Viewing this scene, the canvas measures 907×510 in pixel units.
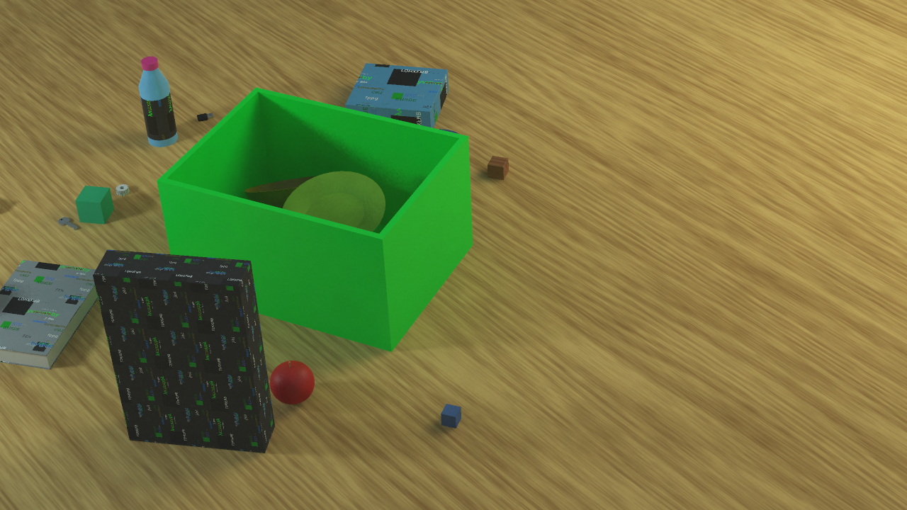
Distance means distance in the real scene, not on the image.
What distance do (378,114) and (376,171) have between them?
1.035 feet

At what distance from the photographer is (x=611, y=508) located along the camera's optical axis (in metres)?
2.230

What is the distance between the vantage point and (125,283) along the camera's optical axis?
7.173ft

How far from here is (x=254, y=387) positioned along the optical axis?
2265 millimetres

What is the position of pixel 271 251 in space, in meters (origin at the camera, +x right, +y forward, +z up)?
(-0.284, 2.502, 0.005)

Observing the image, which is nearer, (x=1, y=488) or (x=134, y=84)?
(x=1, y=488)

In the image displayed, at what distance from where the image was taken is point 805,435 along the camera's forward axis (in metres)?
2.328

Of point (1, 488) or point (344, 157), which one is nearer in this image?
point (1, 488)

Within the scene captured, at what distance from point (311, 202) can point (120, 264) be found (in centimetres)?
47.2

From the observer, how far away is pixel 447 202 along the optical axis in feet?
8.451

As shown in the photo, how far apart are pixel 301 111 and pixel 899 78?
118.3cm

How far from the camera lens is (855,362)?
245.0 centimetres

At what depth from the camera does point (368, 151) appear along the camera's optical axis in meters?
2.692

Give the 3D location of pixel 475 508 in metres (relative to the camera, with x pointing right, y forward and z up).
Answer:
(0.031, 2.241, -0.353)

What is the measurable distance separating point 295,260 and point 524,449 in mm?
470

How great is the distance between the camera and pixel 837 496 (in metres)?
2.231

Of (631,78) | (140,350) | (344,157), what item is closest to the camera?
(140,350)
